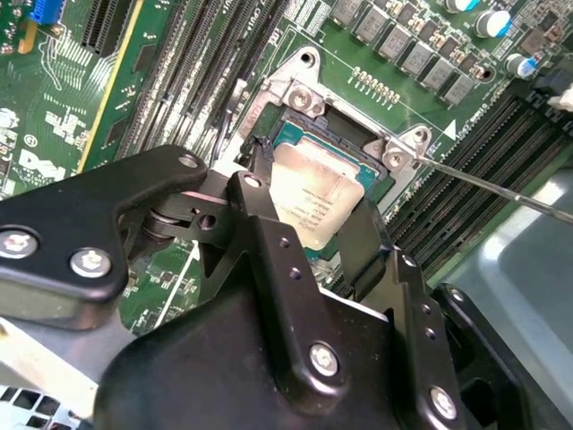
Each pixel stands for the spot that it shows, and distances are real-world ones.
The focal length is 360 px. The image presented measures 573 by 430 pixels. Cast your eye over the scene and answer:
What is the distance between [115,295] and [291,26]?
0.358 feet

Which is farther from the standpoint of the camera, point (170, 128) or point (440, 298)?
point (170, 128)

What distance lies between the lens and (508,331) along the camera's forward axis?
0.474 ft

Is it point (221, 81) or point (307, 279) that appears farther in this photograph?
point (221, 81)

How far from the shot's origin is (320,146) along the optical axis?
0.14 m

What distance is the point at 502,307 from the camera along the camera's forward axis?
0.15 meters

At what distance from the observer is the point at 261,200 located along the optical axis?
105 mm

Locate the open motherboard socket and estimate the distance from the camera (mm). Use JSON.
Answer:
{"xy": [309, 134], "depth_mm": 142}

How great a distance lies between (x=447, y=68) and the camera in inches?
5.09

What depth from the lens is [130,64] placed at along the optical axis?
11.1 cm

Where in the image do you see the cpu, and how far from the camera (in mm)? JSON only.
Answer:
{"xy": [318, 200], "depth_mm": 153}

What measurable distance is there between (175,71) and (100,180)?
68 millimetres

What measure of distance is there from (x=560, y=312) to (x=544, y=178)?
0.195 ft

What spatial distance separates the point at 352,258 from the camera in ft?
0.46

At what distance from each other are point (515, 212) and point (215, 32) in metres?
0.15

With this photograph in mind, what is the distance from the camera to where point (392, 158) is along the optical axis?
0.15m

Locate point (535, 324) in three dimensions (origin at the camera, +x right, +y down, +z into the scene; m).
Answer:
(0.098, 0.044, 0.137)

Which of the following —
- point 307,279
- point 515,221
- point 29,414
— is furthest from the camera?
point 29,414

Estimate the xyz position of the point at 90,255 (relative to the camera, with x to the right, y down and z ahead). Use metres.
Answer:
(-0.035, 0.008, 0.064)
